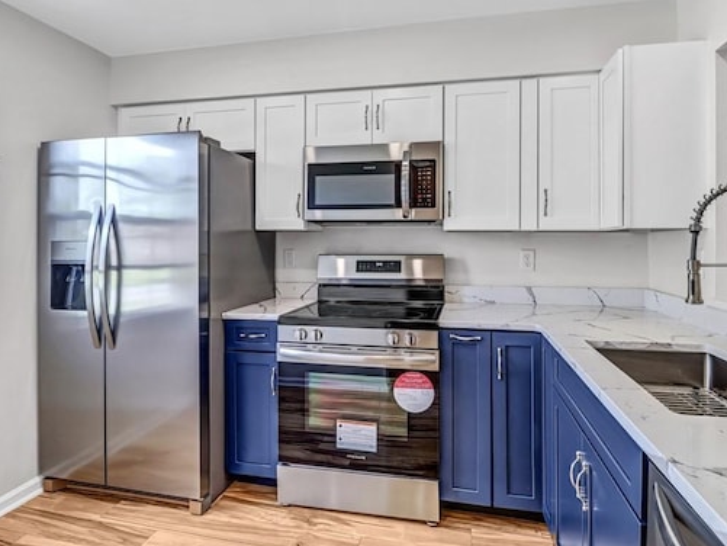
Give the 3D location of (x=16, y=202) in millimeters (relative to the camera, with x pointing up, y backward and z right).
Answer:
(350, -2265, -1714)

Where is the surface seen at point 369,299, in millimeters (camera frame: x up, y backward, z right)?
(-158, -2719, 36)

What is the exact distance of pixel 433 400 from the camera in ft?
6.80

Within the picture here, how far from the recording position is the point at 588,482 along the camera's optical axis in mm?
1283

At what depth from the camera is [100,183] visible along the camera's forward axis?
2238mm

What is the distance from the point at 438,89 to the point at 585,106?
74cm

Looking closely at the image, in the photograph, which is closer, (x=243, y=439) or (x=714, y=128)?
(x=714, y=128)

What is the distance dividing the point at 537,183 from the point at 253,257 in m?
1.61

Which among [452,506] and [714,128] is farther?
[452,506]

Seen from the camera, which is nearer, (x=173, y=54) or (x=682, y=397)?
(x=682, y=397)

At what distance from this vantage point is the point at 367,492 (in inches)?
84.0

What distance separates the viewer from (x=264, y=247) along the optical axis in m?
2.81

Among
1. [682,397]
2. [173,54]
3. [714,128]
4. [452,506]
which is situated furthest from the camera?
[173,54]

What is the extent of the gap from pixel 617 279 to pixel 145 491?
8.80 ft

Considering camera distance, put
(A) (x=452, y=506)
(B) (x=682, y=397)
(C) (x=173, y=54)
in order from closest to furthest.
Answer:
(B) (x=682, y=397) < (A) (x=452, y=506) < (C) (x=173, y=54)

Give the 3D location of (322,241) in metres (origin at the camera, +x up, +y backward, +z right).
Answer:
(0.20, -2.86, -0.25)

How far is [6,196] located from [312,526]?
2.13 meters

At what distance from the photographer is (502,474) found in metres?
2.06

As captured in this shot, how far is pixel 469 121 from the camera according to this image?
239 cm

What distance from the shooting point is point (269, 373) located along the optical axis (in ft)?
7.57

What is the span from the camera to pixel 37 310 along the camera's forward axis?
2.37m

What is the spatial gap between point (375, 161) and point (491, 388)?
50.1 inches

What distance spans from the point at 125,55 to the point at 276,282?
1.68 m
